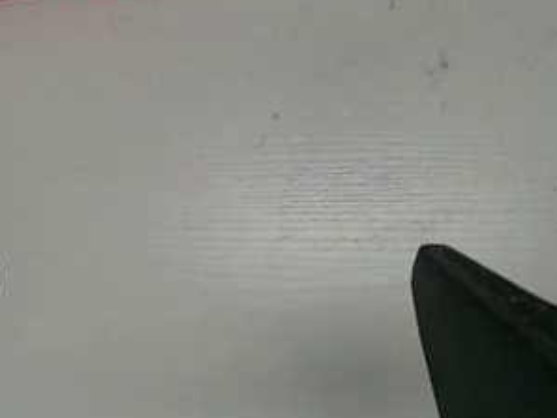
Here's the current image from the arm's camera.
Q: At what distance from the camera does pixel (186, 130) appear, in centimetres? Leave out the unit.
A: 41.6
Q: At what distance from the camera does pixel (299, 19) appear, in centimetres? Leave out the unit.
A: 41.2
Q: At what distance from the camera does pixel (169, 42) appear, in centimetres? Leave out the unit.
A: 42.1
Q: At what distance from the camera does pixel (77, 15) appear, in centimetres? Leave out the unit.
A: 43.0
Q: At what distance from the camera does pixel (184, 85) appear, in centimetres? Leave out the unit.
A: 41.8
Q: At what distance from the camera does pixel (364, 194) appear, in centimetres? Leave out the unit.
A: 40.1
